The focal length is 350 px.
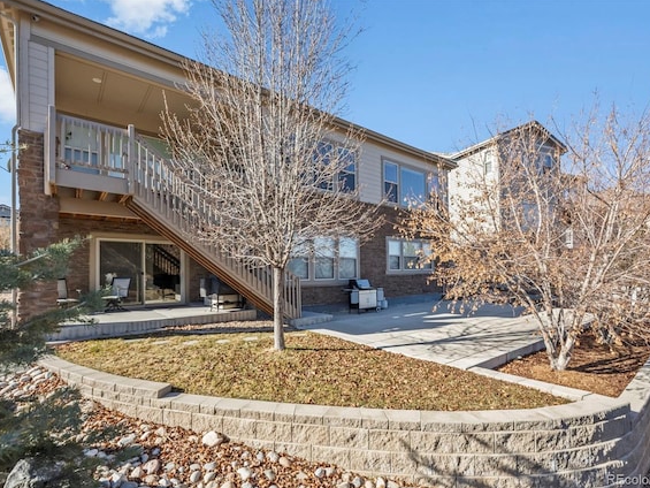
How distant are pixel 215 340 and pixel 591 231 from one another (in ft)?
21.1

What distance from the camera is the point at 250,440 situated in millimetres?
3533

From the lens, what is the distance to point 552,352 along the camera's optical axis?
5628 mm

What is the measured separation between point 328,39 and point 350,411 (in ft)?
17.4

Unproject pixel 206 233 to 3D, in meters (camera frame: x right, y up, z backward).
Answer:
(-2.27, 0.21, -6.71)

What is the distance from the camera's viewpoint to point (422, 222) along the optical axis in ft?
21.2

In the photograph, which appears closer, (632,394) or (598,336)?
(632,394)

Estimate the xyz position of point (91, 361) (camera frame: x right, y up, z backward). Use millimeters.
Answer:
(-3547, -1788, -5262)

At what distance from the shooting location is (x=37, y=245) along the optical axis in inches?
268

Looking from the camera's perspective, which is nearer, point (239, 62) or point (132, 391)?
point (132, 391)

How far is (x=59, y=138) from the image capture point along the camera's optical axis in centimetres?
779

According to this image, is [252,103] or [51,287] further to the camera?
[51,287]

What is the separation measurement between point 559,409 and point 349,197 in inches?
164

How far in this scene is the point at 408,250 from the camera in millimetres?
14393

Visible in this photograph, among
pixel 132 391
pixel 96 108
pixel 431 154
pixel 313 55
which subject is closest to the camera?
pixel 132 391

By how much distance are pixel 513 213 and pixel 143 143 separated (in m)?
7.44

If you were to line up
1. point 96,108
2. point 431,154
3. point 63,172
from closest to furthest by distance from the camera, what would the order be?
point 63,172
point 96,108
point 431,154

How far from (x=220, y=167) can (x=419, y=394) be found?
4336 millimetres

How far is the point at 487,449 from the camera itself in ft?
10.9

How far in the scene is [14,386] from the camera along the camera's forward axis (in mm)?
5031

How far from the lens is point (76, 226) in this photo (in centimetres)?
924

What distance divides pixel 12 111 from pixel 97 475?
8.66 meters

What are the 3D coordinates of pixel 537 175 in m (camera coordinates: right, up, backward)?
(3.59, 1.16, -6.13)
